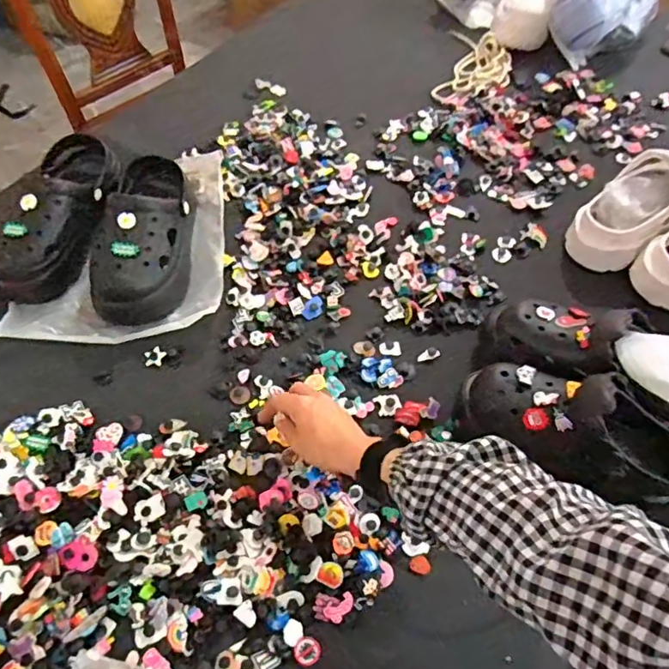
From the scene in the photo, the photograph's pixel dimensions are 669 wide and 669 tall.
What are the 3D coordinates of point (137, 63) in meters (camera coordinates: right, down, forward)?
(-0.539, -0.728, 1.605)

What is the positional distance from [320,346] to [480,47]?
0.723 metres

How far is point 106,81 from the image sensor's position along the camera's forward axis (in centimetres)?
155.0

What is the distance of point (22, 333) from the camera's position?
2.266 feet

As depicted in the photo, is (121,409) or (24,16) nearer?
(121,409)

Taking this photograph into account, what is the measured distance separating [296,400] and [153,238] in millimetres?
305

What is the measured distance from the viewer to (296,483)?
59.6 cm

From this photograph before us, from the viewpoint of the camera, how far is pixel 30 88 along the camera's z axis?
2279 mm

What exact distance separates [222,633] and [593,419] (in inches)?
16.62

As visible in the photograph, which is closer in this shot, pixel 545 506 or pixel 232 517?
pixel 545 506

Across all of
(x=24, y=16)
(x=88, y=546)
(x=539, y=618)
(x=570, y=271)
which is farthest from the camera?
(x=24, y=16)

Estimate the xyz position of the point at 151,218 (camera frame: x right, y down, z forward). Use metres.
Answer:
(-0.230, -0.141, 0.715)

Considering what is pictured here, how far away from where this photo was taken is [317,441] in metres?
0.520

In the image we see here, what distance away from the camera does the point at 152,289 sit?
0.701m

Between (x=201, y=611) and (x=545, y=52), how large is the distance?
1108 mm

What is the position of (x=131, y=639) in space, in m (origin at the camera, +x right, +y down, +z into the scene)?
(-0.194, 0.293, 0.497)

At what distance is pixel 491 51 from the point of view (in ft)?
3.584

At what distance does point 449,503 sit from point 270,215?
1.830 ft

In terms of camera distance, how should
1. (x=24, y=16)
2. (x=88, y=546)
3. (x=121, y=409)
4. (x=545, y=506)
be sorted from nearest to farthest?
(x=545, y=506)
(x=88, y=546)
(x=121, y=409)
(x=24, y=16)

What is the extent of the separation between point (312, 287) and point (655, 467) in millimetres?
456

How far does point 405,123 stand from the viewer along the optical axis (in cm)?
98.8

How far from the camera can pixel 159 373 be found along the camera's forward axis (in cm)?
68.2

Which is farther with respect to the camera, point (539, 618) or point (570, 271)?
point (570, 271)
